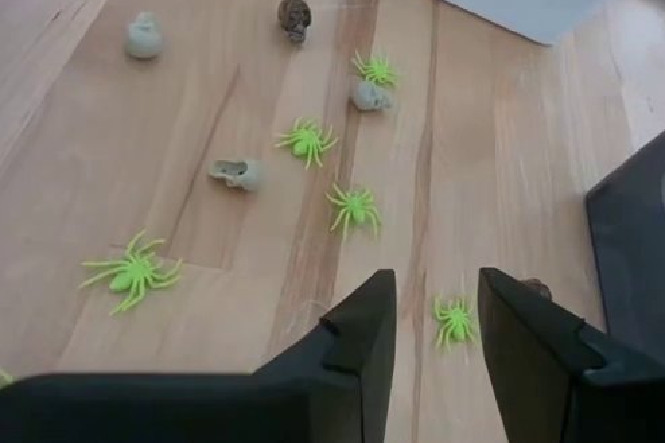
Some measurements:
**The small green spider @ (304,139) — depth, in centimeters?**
about 23.1 centimetres

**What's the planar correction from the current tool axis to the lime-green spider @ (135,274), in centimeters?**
left by 11.1 centimetres / down by 2.8 centimetres

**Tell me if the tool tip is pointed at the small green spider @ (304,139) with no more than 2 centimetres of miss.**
nope

